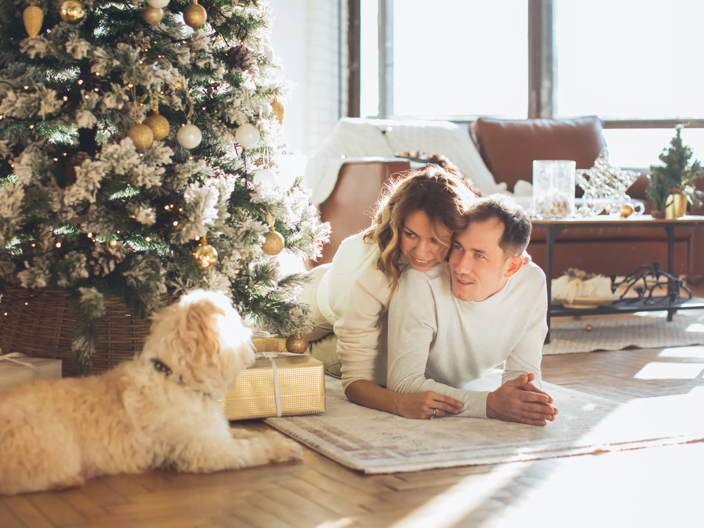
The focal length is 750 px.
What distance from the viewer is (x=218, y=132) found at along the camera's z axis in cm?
203

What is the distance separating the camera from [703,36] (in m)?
5.67

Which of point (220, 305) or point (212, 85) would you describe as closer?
point (220, 305)

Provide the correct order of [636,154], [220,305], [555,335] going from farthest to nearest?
1. [636,154]
2. [555,335]
3. [220,305]

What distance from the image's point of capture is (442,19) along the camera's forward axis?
237 inches

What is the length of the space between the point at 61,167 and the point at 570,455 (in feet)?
4.61

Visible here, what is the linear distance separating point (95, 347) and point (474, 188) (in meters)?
2.85

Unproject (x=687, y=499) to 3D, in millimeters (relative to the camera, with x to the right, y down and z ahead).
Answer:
(653, 458, 1470)

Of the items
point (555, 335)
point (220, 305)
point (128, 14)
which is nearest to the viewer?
point (220, 305)

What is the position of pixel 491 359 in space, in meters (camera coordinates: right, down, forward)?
(0.40, 0.28, 2.19)

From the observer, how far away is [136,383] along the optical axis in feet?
5.18

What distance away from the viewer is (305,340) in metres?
2.25

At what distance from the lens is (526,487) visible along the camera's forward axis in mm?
1529

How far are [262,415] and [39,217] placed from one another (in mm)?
767

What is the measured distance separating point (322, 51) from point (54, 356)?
435 centimetres

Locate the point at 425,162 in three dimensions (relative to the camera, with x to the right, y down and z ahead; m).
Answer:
(0.41, -0.56, 4.17)

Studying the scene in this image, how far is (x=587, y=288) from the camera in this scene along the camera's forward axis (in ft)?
11.6

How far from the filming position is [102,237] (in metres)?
1.90

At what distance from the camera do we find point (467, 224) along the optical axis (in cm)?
202

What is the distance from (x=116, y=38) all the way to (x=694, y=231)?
3.51 metres

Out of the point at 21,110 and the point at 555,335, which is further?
the point at 555,335

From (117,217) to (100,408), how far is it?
0.51 metres

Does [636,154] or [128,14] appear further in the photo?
[636,154]
